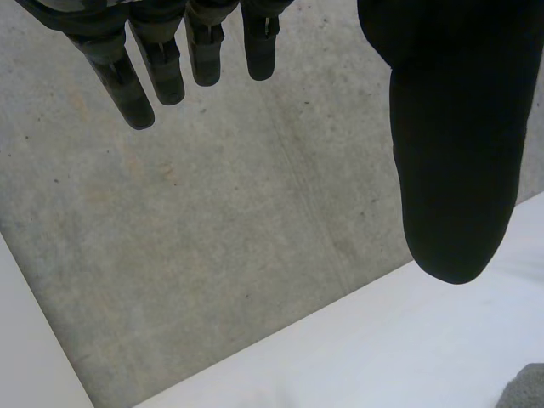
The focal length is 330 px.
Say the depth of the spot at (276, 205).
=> 71.1 centimetres
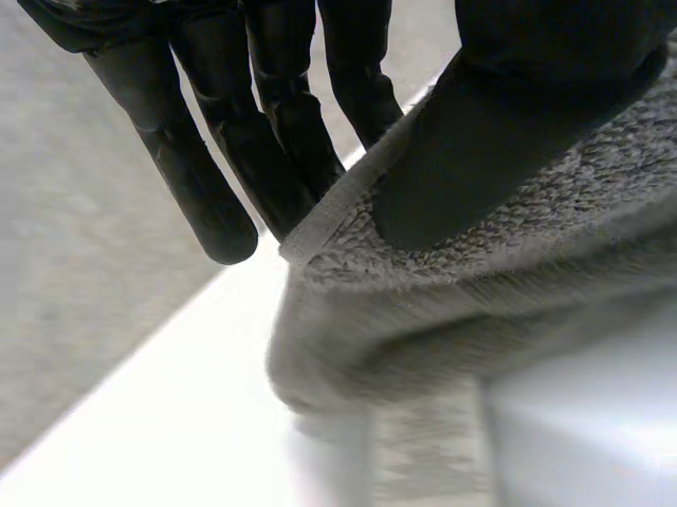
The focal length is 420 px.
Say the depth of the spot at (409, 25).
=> 77.2 centimetres
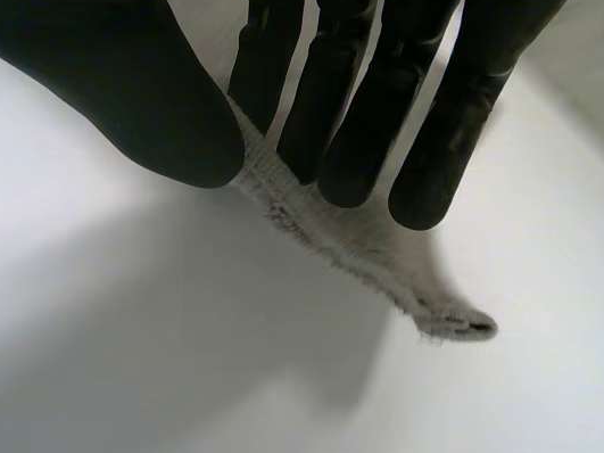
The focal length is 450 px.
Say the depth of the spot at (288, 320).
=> 35.4 centimetres
